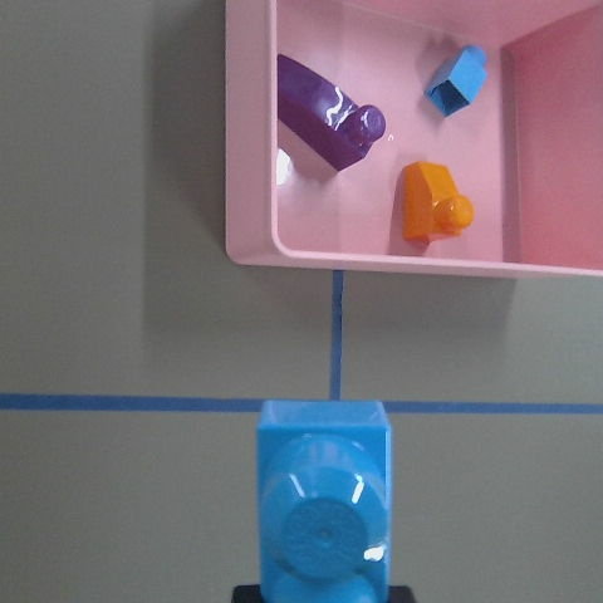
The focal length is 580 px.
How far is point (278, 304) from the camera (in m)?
0.447
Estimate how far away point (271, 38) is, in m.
0.350
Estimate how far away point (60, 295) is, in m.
0.378
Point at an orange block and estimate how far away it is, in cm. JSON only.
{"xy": [439, 212], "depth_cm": 47.4}
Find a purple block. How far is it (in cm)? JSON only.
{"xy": [341, 128], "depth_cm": 43.4}
